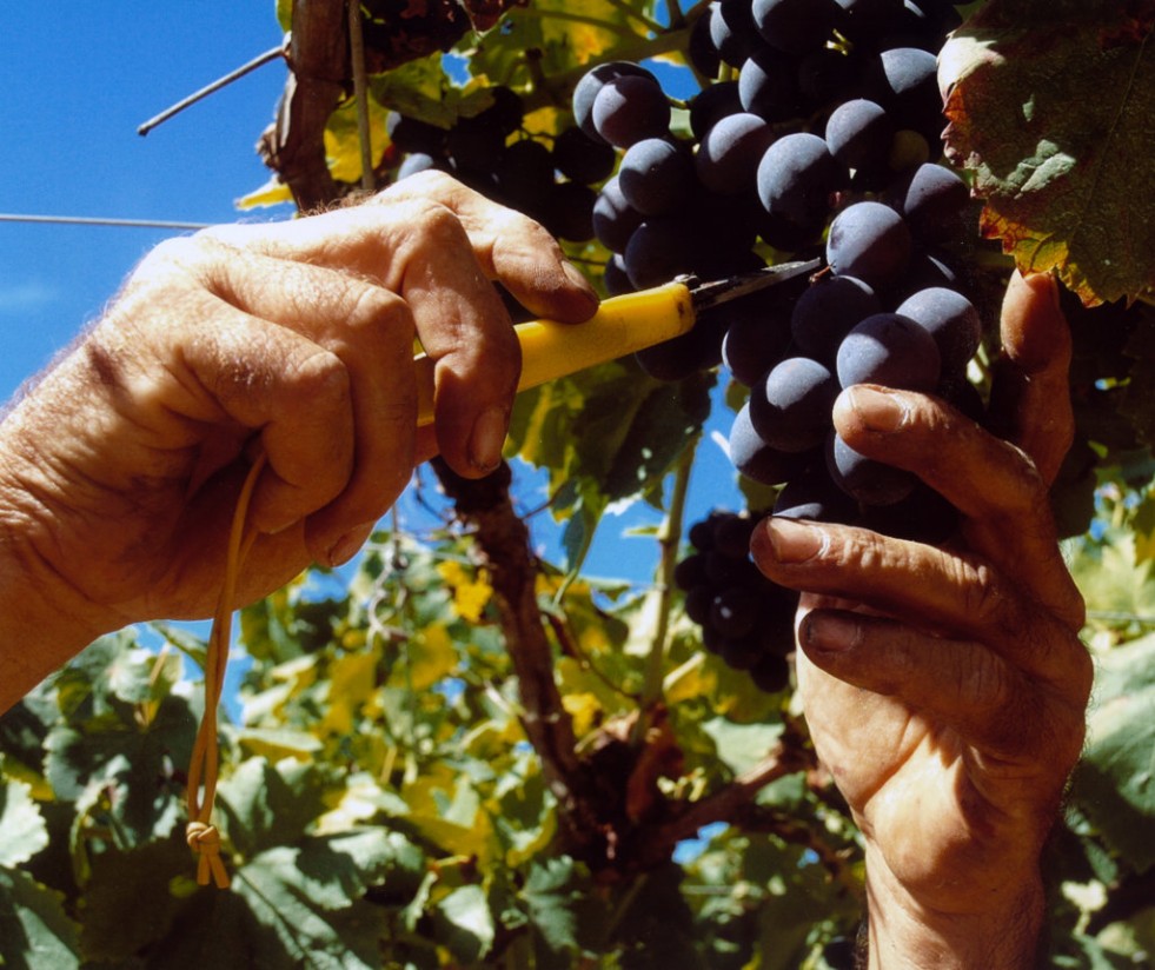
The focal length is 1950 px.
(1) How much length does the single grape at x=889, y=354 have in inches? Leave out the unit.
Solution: 0.8
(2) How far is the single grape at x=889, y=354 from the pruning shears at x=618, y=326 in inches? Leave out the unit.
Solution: 2.3
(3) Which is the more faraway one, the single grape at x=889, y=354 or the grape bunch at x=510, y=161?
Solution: grape bunch
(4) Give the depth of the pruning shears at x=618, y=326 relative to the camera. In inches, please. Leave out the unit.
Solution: 16.4
